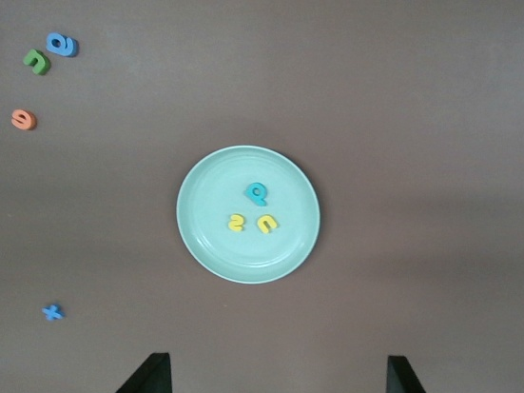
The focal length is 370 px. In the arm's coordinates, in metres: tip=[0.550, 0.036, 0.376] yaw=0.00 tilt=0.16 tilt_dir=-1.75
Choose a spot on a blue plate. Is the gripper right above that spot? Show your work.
Blue plate: pixel (221, 190)
Where the gripper would land: (303, 202)
Gap right in the picture ≈ -0.117 m
Gap up in the picture ≈ 0.017 m
Picture right, in the arm's axes = (cos(yaw), sin(yaw)) = (cos(0.00), sin(0.00)) = (1.000, 0.000)
Picture up, in the arm's axes = (-sin(yaw), cos(yaw)) = (0.000, 1.000)
Move = gap right × picture right + gap up × picture up = -0.117 × (1.000, 0.000) + 0.017 × (0.000, 1.000) = (-0.117, 0.017) m
New position = tip + move = (0.550, 0.036) + (-0.117, 0.017) = (0.433, 0.053) m
Distance to move = √((-0.117)² + 0.017²) = 0.118 m
Lined up (within 0.02 m)? 0.118 ≥ 0.02, so no
